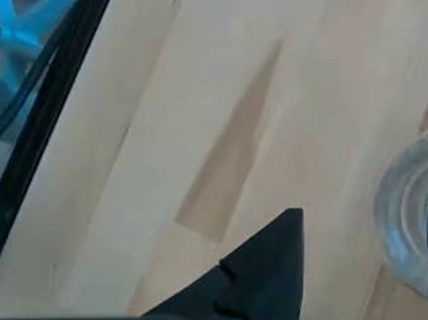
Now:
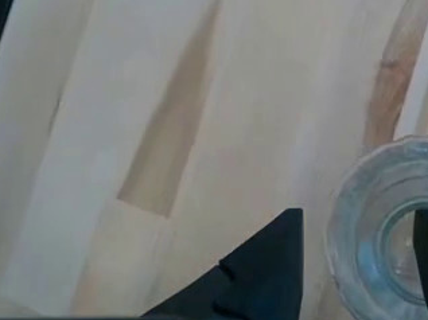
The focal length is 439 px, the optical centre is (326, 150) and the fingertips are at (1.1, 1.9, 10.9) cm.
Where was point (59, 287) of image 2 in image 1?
[115, 300]
